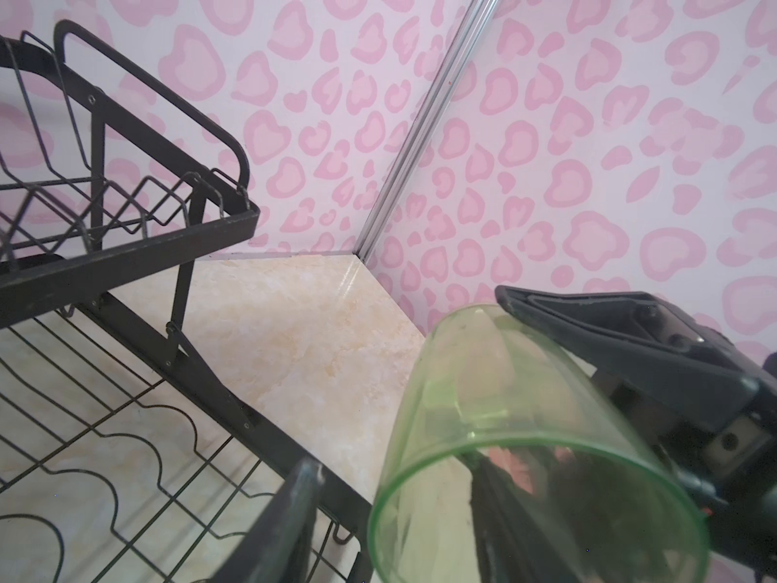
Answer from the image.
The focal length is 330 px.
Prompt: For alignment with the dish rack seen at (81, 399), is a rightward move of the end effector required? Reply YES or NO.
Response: NO

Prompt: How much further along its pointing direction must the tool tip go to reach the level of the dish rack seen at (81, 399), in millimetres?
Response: Something like 158 millimetres.

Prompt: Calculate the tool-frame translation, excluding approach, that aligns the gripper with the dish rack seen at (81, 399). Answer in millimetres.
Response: It's 280 millimetres left and 126 millimetres down.

